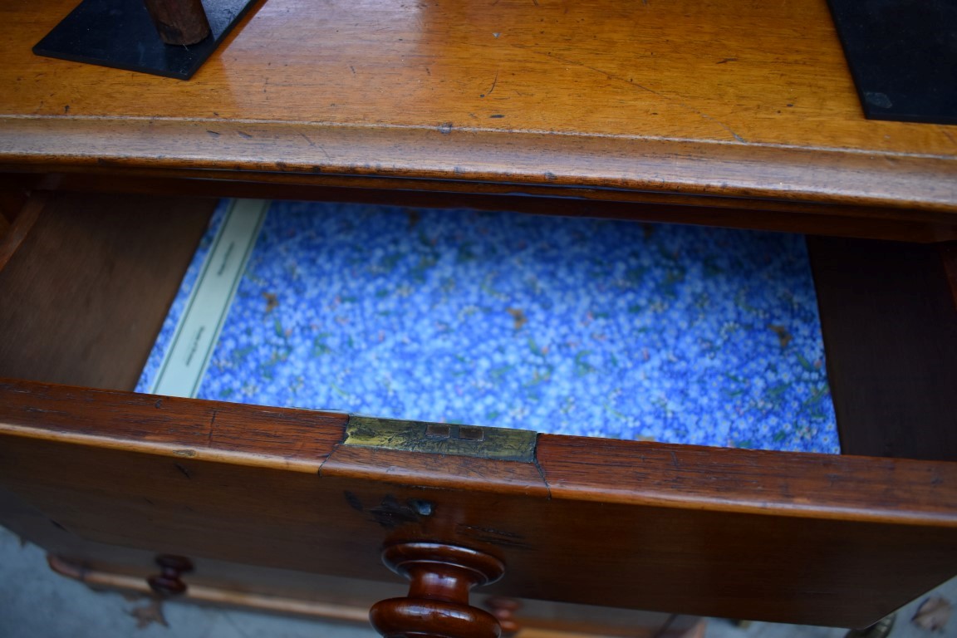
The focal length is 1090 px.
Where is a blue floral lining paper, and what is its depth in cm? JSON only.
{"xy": [526, 326], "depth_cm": 63.9}
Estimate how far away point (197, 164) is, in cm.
49.9
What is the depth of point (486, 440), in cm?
44.5
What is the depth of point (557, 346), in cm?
63.0
